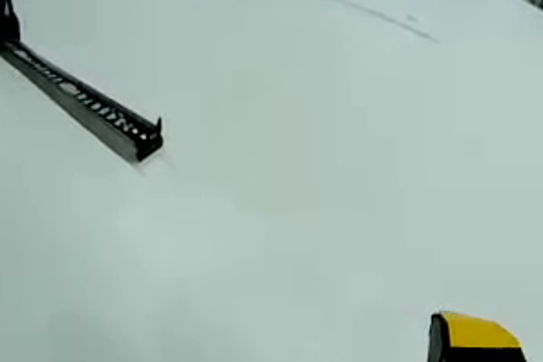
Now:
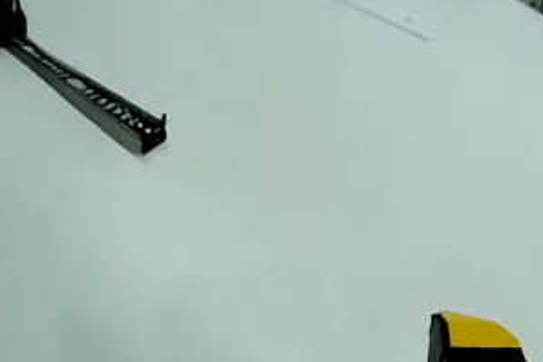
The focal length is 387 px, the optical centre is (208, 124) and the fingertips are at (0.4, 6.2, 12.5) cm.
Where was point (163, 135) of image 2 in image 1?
[159, 141]
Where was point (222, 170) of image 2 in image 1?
[220, 175]
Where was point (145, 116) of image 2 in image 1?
[140, 121]
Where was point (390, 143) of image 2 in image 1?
[394, 145]
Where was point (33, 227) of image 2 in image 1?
[26, 236]
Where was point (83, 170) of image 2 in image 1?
[79, 176]
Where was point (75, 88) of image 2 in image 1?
[68, 93]
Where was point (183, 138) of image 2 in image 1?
[180, 139]
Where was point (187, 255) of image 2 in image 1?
[185, 263]
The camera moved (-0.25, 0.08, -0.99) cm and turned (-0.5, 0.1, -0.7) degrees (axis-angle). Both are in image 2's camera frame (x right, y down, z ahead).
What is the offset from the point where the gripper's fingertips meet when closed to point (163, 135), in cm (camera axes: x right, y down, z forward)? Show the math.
Match in image 1: (159, 141)
Lens distortion: small
Corrected for the turn = (159, 141) rotated by (0.5, -0.1, 0.7) degrees = (158, 137)
Disparity in x = 158 − 163 = -5 px, too small to triangulate
Depth ≈ 28.4 cm
Right of the camera = (x − centre x) × depth / focal length = (163 − 208) × 28.4 / 387 = -3.3 cm
Down from the camera = (y − centre y) × depth / focal length = (135 − 124) × 28.4 / 387 = 0.8 cm
Offset = (right, down, depth) − fingertips = (-3.3, 0.8, 28.4) − (0.4, 6.2, 12.5) = (-3.7, -5.4, 15.9) cm
If I closed now, would that point be between the fingertips? no
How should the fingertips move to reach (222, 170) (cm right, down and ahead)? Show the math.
Match in image 1: (220, 175)
Lens distortion: small
Corrected for the turn = (220, 175) rotated by (0.5, -0.1, 0.7) degrees = (219, 172)
Disparity in x = 219 − 222 = -3 px, too small to triangulate
Depth ≈ 26.9 cm
Right of the camera = (x − centre x) × depth / focal length = (222 − 208) × 26.9 / 387 = 1.0 cm
Down from the camera = (y − centre y) × depth / focal length = (170 − 124) × 26.9 / 387 = 3.2 cm
Offset = (right, down, depth) − fingertips = (1.0, 3.2, 26.9) − (0.4, 6.2, 12.5) = (0.6, -3.0, 14.4) cm
If I closed now, would that point be between the fingertips? no
